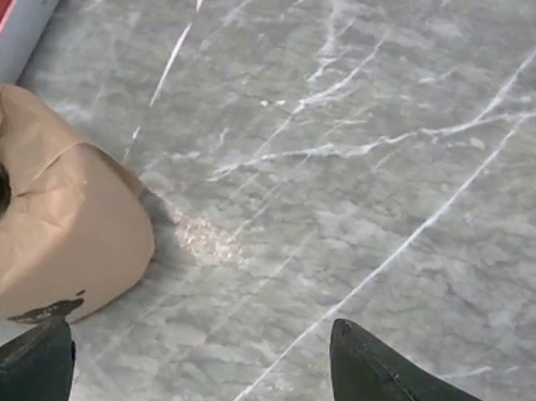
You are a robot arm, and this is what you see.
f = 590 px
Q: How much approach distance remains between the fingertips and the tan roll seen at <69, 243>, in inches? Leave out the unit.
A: 3.9
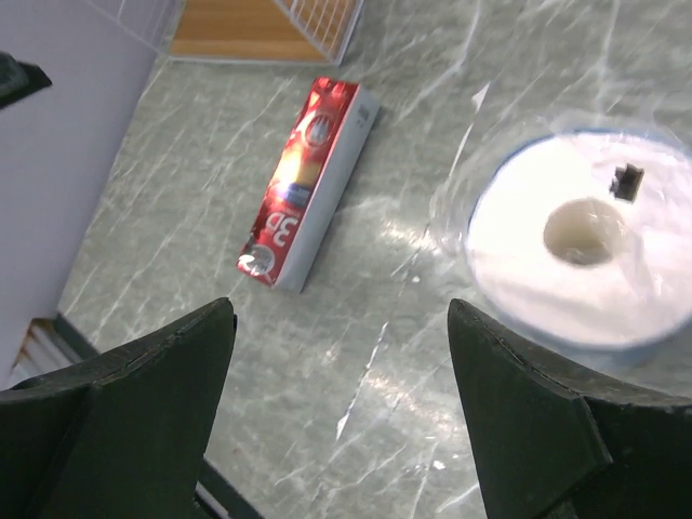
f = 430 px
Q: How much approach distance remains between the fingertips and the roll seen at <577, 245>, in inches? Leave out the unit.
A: 2.1
